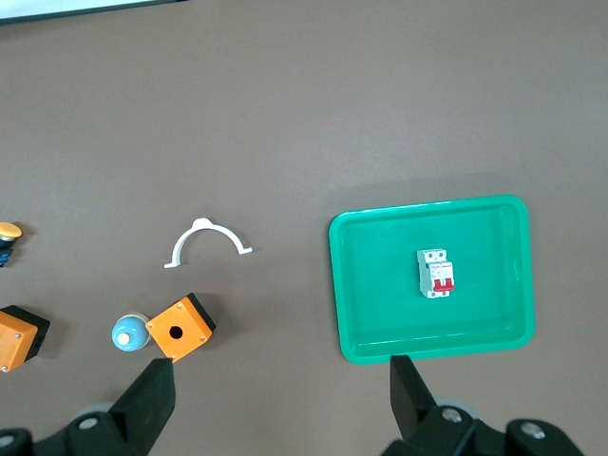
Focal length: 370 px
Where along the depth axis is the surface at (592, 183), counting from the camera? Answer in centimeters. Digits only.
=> 62.7
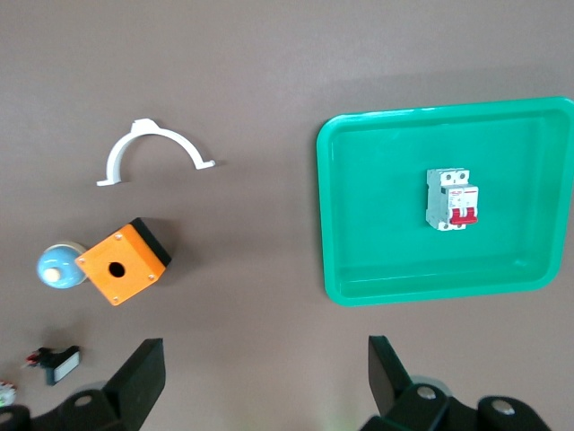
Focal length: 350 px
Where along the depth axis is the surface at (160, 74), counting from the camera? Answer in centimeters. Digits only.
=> 42.6
